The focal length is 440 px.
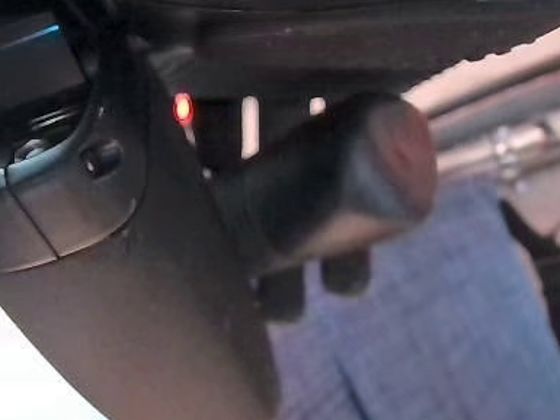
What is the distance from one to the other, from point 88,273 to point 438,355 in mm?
302

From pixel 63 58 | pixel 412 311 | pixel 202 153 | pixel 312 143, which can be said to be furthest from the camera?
pixel 412 311

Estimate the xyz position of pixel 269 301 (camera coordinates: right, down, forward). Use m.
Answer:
(-0.004, 0.033, 0.154)

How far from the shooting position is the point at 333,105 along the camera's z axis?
0.087 metres

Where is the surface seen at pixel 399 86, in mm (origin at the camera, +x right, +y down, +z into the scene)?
(23, -24, 88)

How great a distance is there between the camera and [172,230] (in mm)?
61

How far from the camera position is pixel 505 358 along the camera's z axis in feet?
1.144

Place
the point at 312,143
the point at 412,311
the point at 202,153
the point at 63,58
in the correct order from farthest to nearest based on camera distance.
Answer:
the point at 412,311 → the point at 202,153 → the point at 312,143 → the point at 63,58

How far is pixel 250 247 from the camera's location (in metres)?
0.093

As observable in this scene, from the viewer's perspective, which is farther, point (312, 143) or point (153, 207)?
point (312, 143)

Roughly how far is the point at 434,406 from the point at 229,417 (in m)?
0.243

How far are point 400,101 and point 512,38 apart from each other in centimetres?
3.0

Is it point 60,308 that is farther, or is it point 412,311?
point 412,311

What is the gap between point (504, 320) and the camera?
36.8 cm

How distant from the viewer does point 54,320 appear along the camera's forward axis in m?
0.062

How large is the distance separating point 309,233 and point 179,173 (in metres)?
0.032

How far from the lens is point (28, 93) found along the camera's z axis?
0.163 ft

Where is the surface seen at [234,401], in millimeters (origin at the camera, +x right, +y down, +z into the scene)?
(-9, 39, 87)

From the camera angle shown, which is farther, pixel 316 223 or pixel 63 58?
pixel 316 223

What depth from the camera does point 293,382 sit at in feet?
0.801

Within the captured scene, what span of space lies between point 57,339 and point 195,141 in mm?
84

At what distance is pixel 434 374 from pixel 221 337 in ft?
0.875

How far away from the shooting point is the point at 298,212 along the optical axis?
85 millimetres
